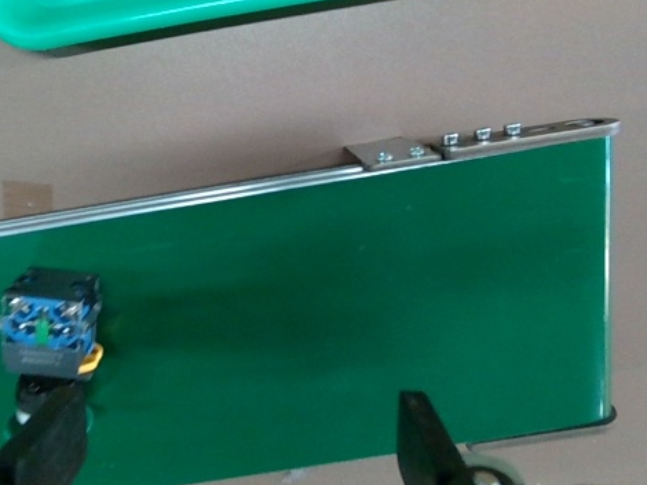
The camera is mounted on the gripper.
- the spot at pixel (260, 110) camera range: 11.5 in
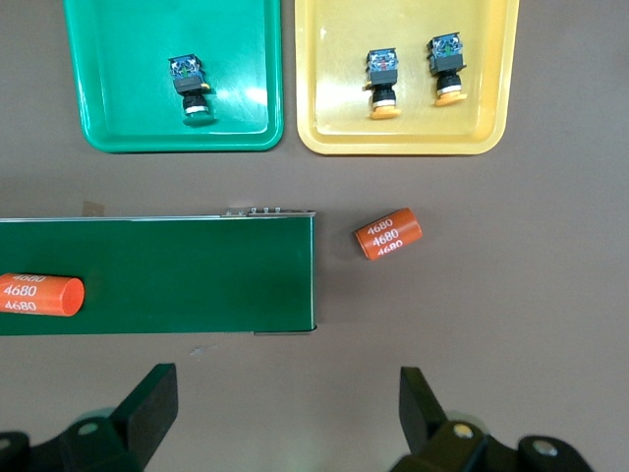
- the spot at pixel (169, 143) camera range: 19.0 in
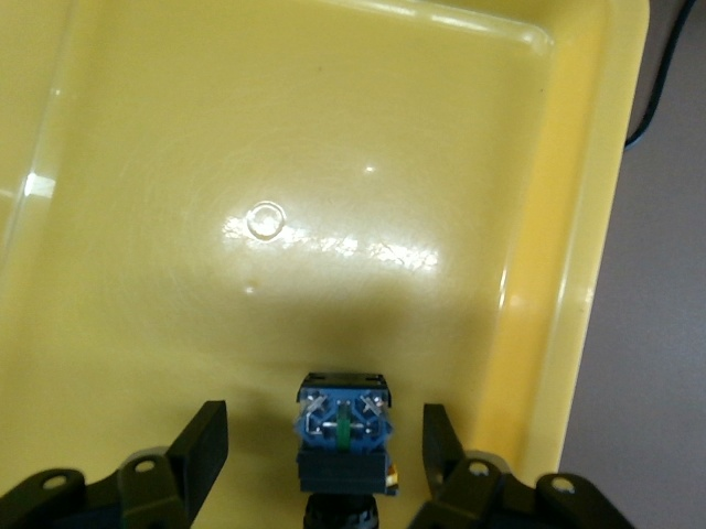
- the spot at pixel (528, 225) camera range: 7.2 in
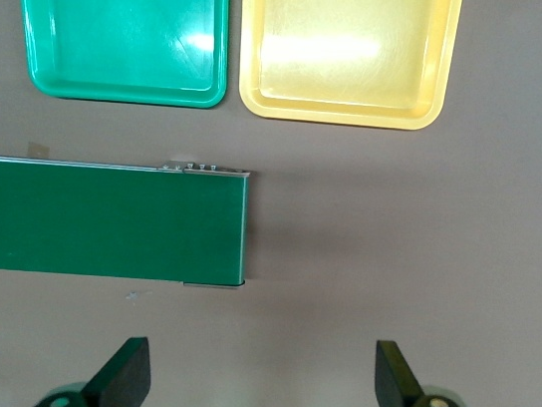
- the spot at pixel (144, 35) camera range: 20.2 in
